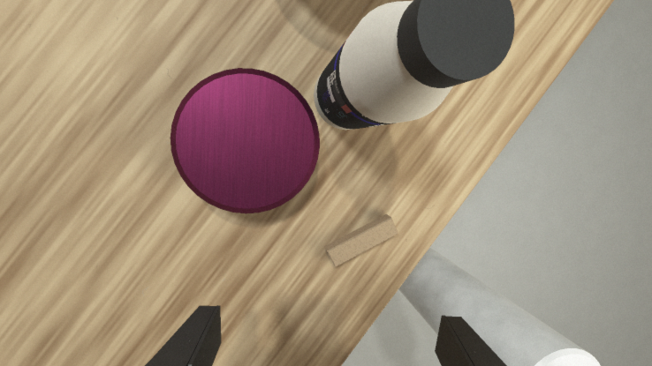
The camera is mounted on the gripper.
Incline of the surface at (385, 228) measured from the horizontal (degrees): 0
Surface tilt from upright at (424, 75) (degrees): 0
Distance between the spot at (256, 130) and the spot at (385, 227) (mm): 115
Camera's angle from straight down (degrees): 13
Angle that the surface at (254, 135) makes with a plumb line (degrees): 90
